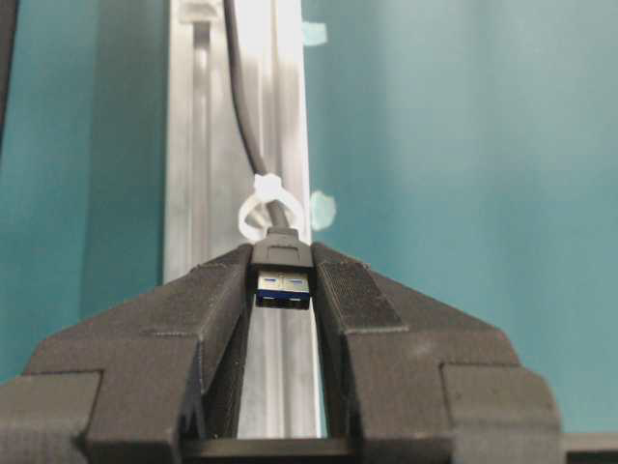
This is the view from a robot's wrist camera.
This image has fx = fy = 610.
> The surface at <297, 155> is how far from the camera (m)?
Somewhere near 0.267 metres.
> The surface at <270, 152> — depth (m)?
Maybe 0.268 metres.
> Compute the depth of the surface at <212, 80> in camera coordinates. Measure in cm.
Estimated at 27.7 centimetres.
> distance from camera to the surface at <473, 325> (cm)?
Maybe 8.9 centimetres.
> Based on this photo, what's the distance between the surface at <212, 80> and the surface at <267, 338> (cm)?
Just about 11.8 centimetres.
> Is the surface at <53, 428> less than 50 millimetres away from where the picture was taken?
No
